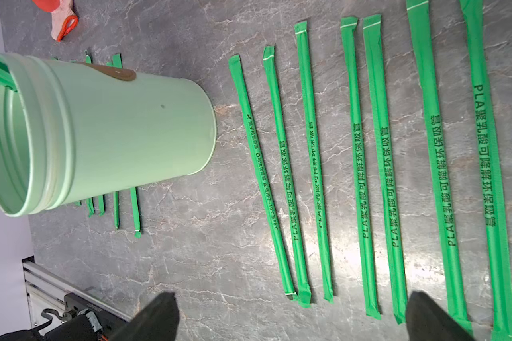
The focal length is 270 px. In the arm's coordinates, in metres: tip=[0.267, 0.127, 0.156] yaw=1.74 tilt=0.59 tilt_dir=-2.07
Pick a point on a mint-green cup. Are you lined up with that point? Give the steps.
Mint-green cup: at (84, 135)
Spot straight below the gripper: (371, 204)
Gap right in the image ≈ -0.171 m
Gap up in the image ≈ 0.052 m
Image right, in the arm's axes = (cos(yaw), sin(yaw)) = (cos(1.74), sin(1.74)) = (-0.168, 0.986)
Image up, in the arm's axes = (-sin(yaw), cos(yaw)) = (-0.986, -0.168)
Move = gap right × image right + gap up × image up = -0.171 × (-0.168, 0.986) + 0.052 × (-0.986, -0.168) = (-0.023, -0.177) m
New position = tip + move = (0.267, 0.127) + (-0.023, -0.177) = (0.244, -0.050) m
Distance to move = √((-0.023)² + (-0.177)²) = 0.178 m
Lined up (within 0.02 m)? 0.178 ≥ 0.02, so no
